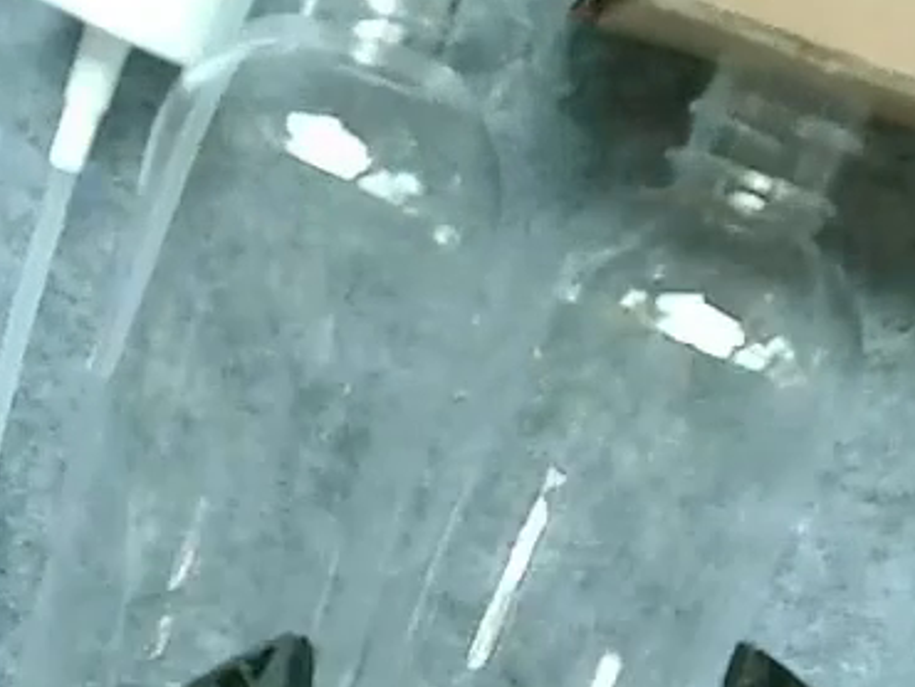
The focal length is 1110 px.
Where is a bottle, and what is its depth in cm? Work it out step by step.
Location: (584, 591)
Edges: (481, 462), (757, 596)
Size in pixels = sqrt((757 - 481)**2 + (596 - 462)**2) = 307 px
Real size ~ 4.5 cm
Distance = focal length * real size / size in pixels = 1110 * 4.5 / 307 = 16.3 cm
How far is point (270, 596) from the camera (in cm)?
16.5
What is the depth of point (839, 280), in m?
0.148
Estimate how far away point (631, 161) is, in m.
0.144
